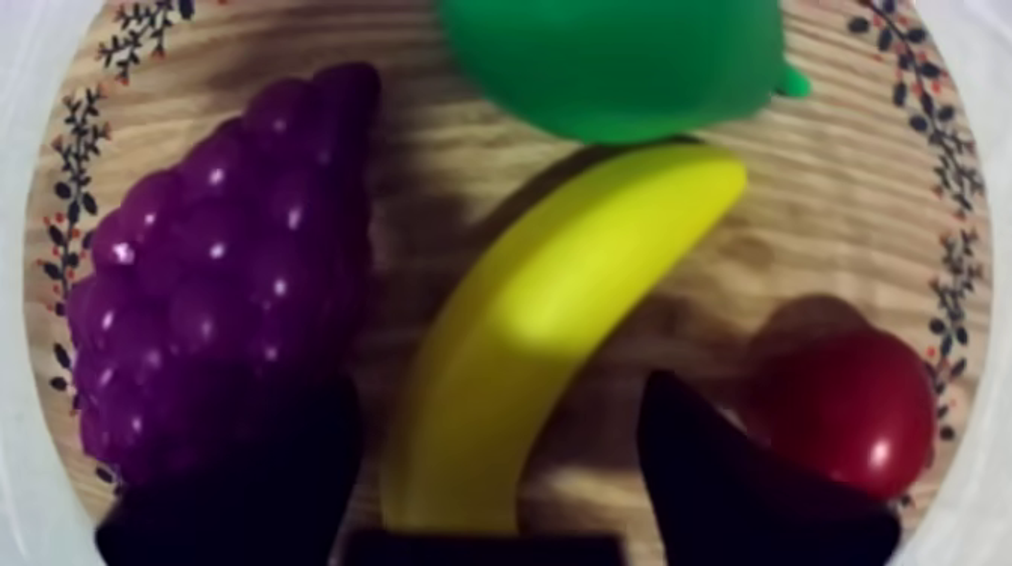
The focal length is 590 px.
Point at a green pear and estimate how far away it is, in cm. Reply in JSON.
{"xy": [618, 62], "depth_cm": 9.5}
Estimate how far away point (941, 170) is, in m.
0.137
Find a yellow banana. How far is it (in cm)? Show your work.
Pixel: (557, 331)
Endpoints: (465, 277), (587, 359)
Apparent size = sqrt((587 - 465)^2 + (359 - 277)^2) = 147 px
Physical size ≈ 3.1 cm
Distance from the camera = focal length * physical size / apparent size = 590 * 3.1 / 147 = 12.4 cm
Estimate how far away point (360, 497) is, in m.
0.155
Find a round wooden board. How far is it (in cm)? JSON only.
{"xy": [851, 196], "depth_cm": 14.1}
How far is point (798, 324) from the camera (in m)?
0.151
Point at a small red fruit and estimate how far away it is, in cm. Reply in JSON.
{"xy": [844, 408], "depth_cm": 11.7}
